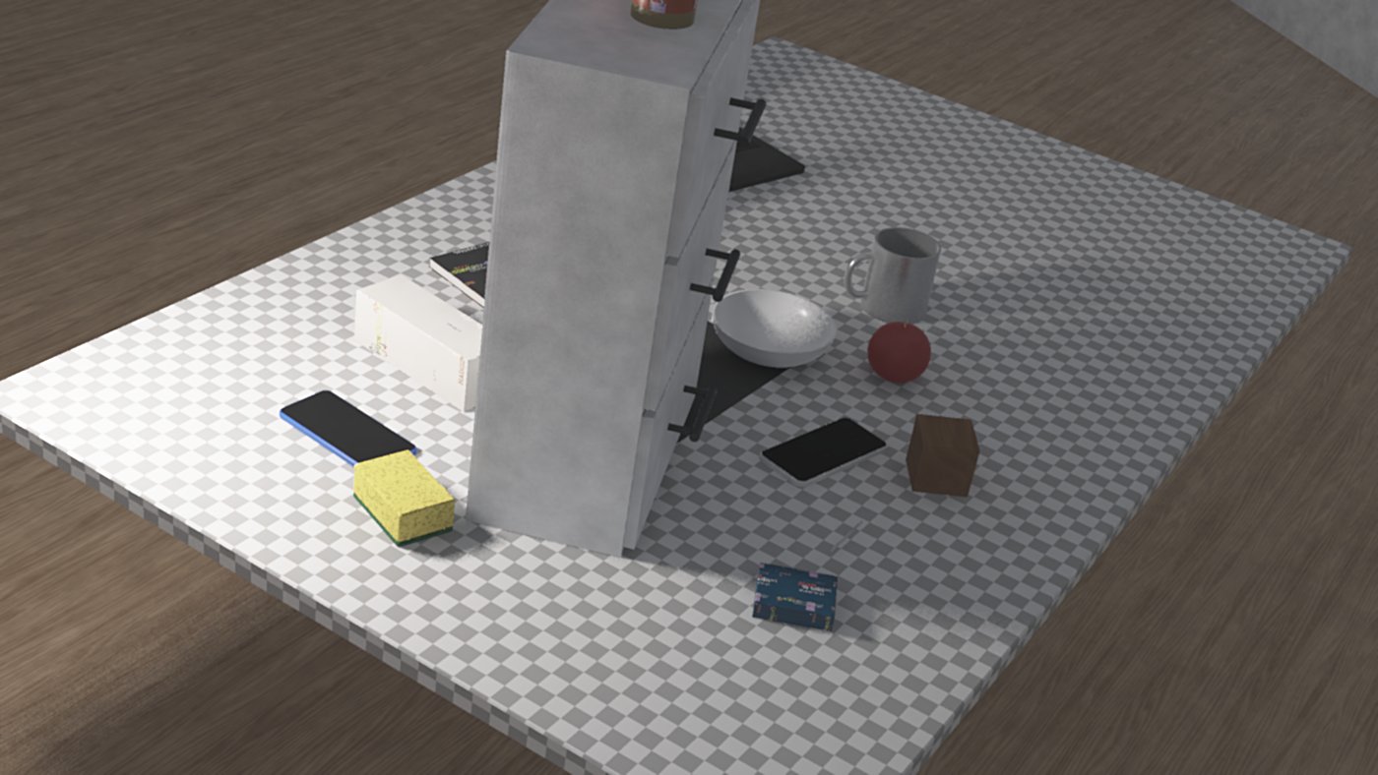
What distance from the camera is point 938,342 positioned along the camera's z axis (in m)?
2.29

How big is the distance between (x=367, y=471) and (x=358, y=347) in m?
0.31

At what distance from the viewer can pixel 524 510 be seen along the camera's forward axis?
1813mm

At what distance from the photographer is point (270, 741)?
7.942 feet

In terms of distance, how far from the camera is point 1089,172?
282.6 centimetres

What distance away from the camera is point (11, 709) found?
7.888 ft

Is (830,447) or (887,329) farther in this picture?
(887,329)

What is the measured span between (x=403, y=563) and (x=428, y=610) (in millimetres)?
76

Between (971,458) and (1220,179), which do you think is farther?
(1220,179)

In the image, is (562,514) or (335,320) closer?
(562,514)

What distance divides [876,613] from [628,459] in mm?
296

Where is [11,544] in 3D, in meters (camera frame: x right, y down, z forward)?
(-1.021, 0.237, 2.693)

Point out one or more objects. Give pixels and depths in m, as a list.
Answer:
- box [795, 596]: 1.770 m
- phone [823, 451]: 2.021 m

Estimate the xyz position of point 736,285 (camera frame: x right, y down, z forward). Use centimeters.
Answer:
(6.3, -13.4, 234.6)

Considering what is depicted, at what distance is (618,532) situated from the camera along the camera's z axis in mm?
1802

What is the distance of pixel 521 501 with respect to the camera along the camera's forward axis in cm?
180.7

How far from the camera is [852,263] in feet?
7.50

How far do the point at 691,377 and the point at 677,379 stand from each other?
0.441ft
